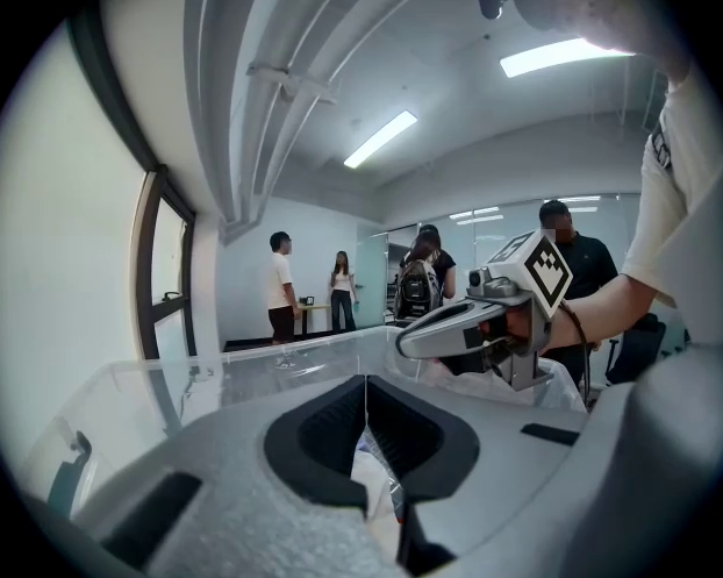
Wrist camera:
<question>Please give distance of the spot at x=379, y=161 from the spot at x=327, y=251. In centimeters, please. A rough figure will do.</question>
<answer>197 cm</answer>
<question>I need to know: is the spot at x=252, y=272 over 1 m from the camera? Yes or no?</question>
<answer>Yes</answer>
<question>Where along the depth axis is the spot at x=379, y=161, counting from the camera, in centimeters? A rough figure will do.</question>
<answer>283 cm</answer>
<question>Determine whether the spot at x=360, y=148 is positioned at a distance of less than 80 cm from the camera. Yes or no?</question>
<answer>No</answer>
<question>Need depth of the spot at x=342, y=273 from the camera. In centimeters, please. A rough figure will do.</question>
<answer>310 cm</answer>
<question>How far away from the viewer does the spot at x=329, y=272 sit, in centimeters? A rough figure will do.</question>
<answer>330 cm</answer>
